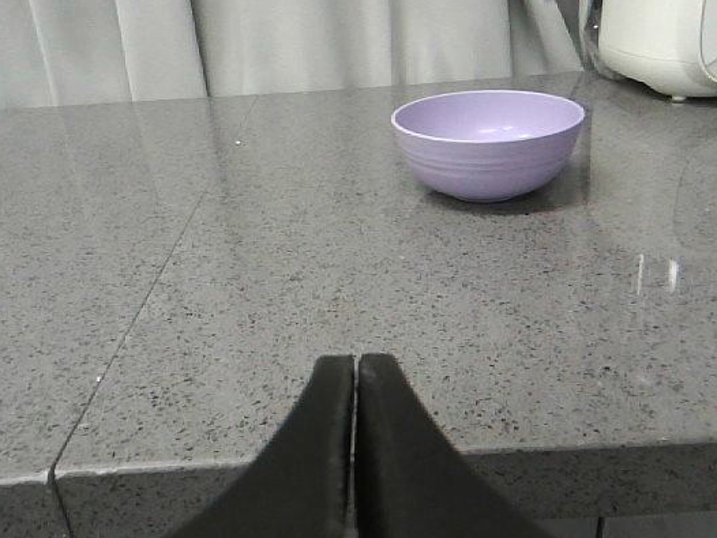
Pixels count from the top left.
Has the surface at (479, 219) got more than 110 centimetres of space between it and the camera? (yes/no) No.
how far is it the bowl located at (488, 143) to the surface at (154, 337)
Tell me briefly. Between the bowl located at (488, 143) and the surface at (154, 337), the distance is 23.0 centimetres.
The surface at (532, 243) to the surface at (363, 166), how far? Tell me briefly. The distance from the surface at (532, 243) to the surface at (363, 166) is 19.8 centimetres.
